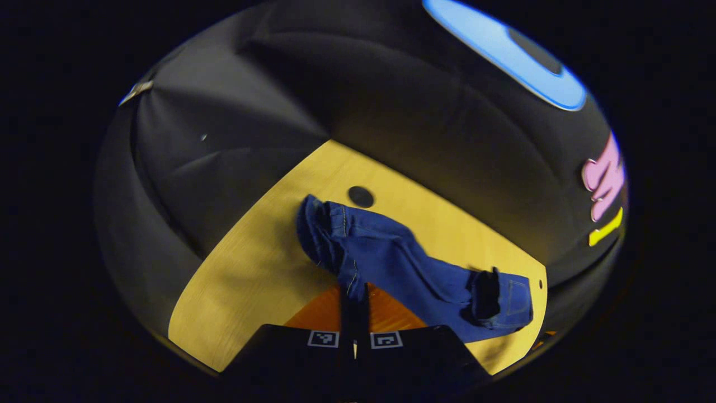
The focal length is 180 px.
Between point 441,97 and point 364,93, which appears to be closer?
point 441,97

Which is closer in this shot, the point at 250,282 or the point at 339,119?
the point at 250,282

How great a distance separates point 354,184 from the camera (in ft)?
1.118

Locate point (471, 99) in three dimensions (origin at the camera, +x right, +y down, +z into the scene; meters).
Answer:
(0.150, -0.164, 0.171)

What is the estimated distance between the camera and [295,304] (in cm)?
16.9

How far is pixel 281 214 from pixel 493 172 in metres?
0.372

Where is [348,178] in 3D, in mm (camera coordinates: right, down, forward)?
(-26, -58, 345)

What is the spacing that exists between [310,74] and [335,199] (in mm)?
254

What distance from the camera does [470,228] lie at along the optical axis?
0.388m

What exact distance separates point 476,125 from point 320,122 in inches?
11.53

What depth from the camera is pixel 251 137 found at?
31.4cm

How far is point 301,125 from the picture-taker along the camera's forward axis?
1.089 ft

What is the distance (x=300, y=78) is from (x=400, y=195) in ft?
1.069

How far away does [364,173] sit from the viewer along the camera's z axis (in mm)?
371

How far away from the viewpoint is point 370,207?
1.049ft

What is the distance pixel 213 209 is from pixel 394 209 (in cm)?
35.8

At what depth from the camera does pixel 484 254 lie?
34.9cm

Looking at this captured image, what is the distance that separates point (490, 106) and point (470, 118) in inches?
1.69

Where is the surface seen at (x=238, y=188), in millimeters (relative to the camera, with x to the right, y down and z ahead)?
(-251, -38, 307)

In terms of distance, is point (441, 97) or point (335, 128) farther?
point (335, 128)

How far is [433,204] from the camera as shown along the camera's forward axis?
38.9cm

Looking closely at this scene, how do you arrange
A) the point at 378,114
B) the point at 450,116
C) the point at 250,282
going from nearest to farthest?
the point at 250,282
the point at 450,116
the point at 378,114

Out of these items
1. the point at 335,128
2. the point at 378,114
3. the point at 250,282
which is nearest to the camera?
the point at 250,282
